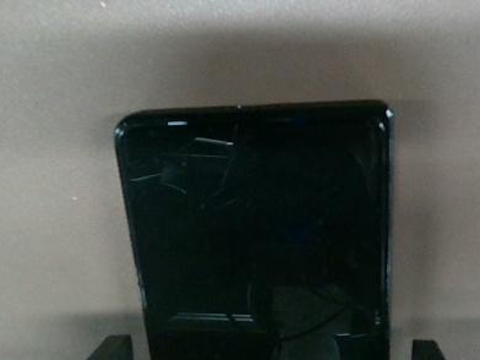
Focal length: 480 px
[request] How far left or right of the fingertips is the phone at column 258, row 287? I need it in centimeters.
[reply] left by 0.3 centimeters
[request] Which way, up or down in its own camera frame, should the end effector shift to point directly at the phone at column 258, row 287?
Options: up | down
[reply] up
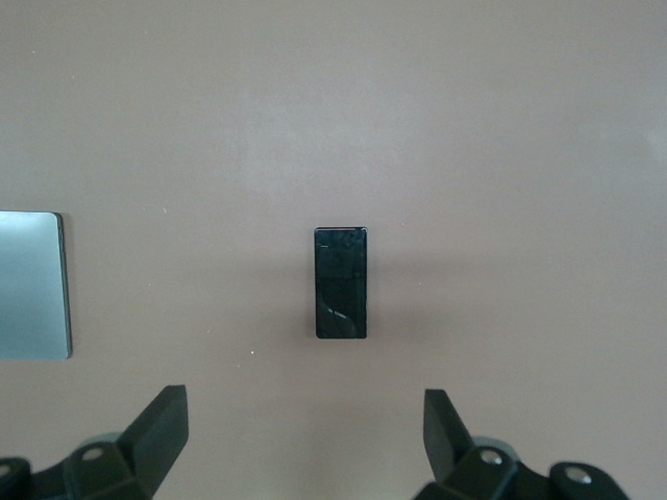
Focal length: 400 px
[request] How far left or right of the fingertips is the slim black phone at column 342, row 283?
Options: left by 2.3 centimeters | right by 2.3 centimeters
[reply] right by 2.3 centimeters
